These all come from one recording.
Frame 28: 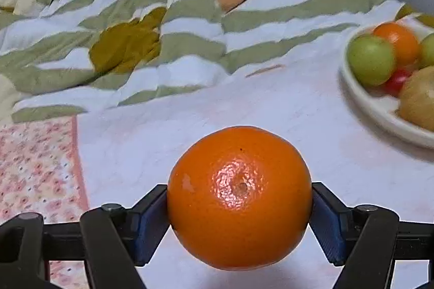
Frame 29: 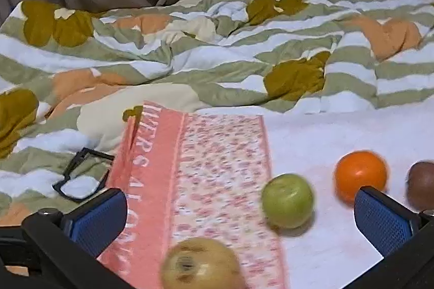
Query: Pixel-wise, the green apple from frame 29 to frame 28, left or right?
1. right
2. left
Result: 1
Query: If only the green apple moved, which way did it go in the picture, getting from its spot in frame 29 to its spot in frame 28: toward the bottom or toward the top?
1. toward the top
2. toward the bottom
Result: 1
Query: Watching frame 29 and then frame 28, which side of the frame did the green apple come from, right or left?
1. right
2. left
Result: 2
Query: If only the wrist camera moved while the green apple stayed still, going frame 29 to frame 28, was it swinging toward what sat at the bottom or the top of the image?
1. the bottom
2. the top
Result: 1
